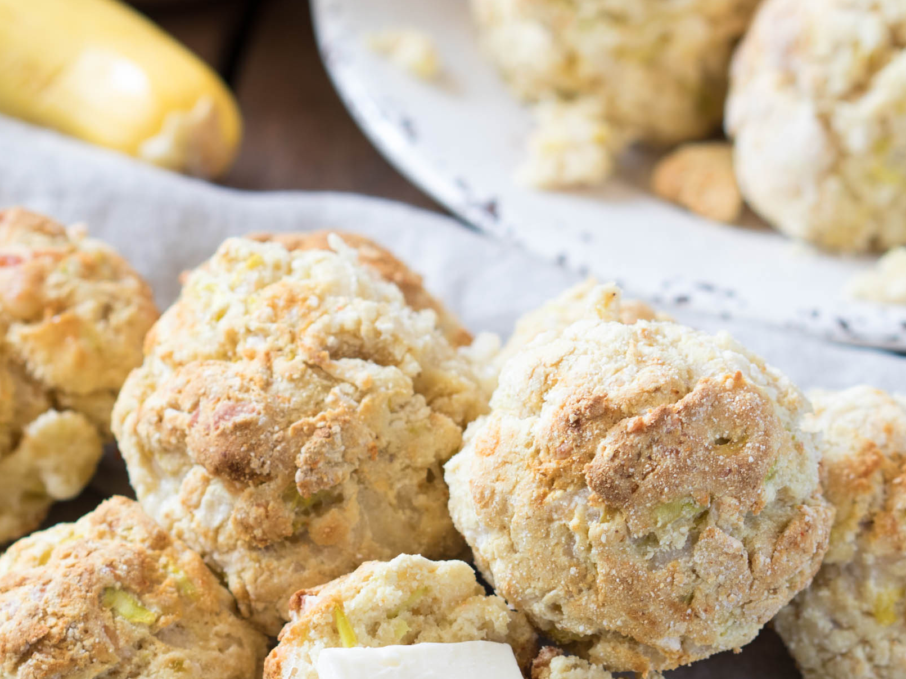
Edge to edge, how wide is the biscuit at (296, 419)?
~5.9 cm
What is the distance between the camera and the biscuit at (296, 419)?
~30.4 cm
